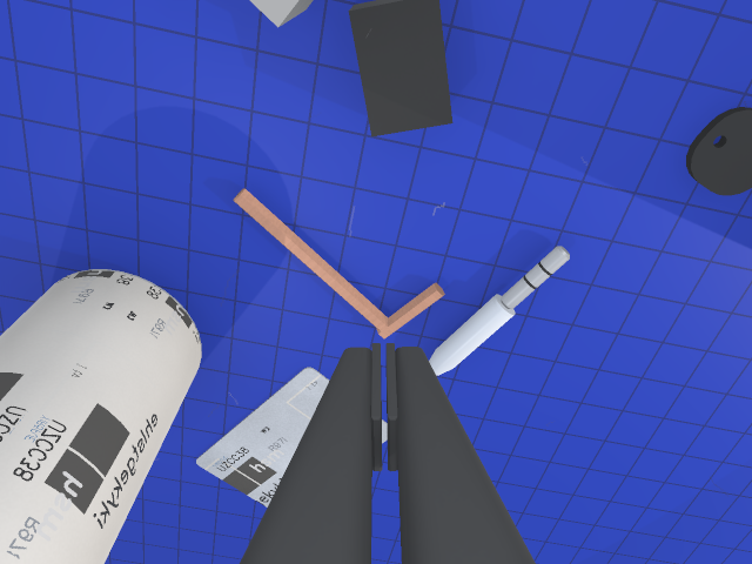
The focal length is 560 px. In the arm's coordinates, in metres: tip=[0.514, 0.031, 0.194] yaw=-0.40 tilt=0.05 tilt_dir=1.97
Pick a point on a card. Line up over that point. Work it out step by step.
Card: at (268, 438)
Spot straight below the gripper: (392, 169)
Error right in the picture ~ -0.059 m
Error up in the picture ~ -0.131 m
Picture right, in the arm's axes = (cos(yaw), sin(yaw)) = (cos(-0.40), sin(-0.40)) = (0.921, -0.389)
Picture up, in the arm's axes = (-sin(yaw), cos(yaw)) = (0.389, 0.921)
Move = error right * picture right + error up * picture up = -0.059 * (0.921, -0.389) + (-0.131) * (0.389, 0.921) = (-0.105, -0.098) m
Goal = tip + move = (0.514, 0.031) + (-0.105, -0.098) = (0.409, -0.067) m
Length of the move = sqrt((-0.105)**2 + (-0.098)**2) = 0.144 m
Already lined up (within 0.02 m)? 0.144 >= 0.02, so no
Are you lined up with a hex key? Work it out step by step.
Hex key: at (333, 275)
Spot straight below the gripper: (392, 169)
Error right in the picture ~ -0.022 m
Error up in the picture ~ -0.040 m
Picture right, in the arm's axes = (cos(yaw), sin(yaw)) = (cos(-0.40), sin(-0.40)) = (0.921, -0.389)
Picture up, in the arm's axes = (-sin(yaw), cos(yaw)) = (0.389, 0.921)
Move = error right * picture right + error up * picture up = -0.022 * (0.921, -0.389) + (-0.040) * (0.389, 0.921) = (-0.036, -0.028) m
Goal = tip + move = (0.514, 0.031) + (-0.036, -0.028) = (0.478, 0.003) m
Length of the move = sqrt((-0.036)**2 + (-0.028)**2) = 0.046 m
Lined up (within 0.02 m)? 0.046 >= 0.02, so no
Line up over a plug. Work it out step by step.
Plug: at (494, 314)
Spot straight below the gripper: (392, 169)
Error right in the picture ~ 0.038 m
Error up in the picture ~ -0.054 m
Picture right, in the arm's axes = (cos(yaw), sin(yaw)) = (cos(-0.40), sin(-0.40)) = (0.921, -0.389)
Picture up, in the arm's axes = (-sin(yaw), cos(yaw)) = (0.389, 0.921)
Move = error right * picture right + error up * picture up = 0.038 * (0.921, -0.389) + (-0.054) * (0.389, 0.921) = (0.014, -0.065) m
Goal = tip + move = (0.514, 0.031) + (0.014, -0.065) = (0.528, -0.034) m
Length of the move = sqrt(0.014**2 + (-0.065)**2) = 0.066 m
Already lined up (within 0.02 m)? 0.066 >= 0.02, so no
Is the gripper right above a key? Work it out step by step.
Key: at (724, 156)
Spot straight below the gripper: (392, 169)
Error right in the picture ~ 0.108 m
Error up in the picture ~ 0.004 m
Picture right, in the arm's axes = (cos(yaw), sin(yaw)) = (cos(-0.40), sin(-0.40)) = (0.921, -0.389)
Picture up, in the arm's axes = (-sin(yaw), cos(yaw)) = (0.389, 0.921)
Move = error right * picture right + error up * picture up = 0.108 * (0.921, -0.389) + 0.004 * (0.389, 0.921) = (0.101, -0.038) m
Goal = tip + move = (0.514, 0.031) + (0.101, -0.038) = (0.615, -0.007) m
Length of the move = sqrt(0.101**2 + (-0.038)**2) = 0.108 m
Lined up (within 0.02 m)? 0.108 >= 0.02, so no
